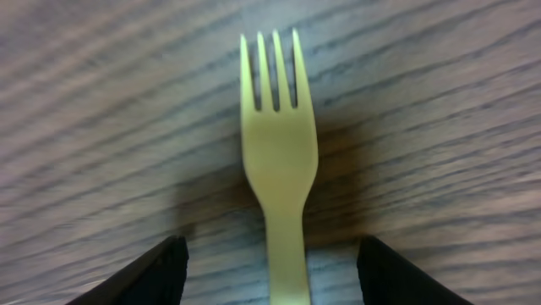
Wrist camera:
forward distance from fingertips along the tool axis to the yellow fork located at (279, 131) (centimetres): 1.8
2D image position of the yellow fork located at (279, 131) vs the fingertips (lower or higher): higher
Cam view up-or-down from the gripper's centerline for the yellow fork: up
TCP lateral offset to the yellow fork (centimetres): right by 0.4
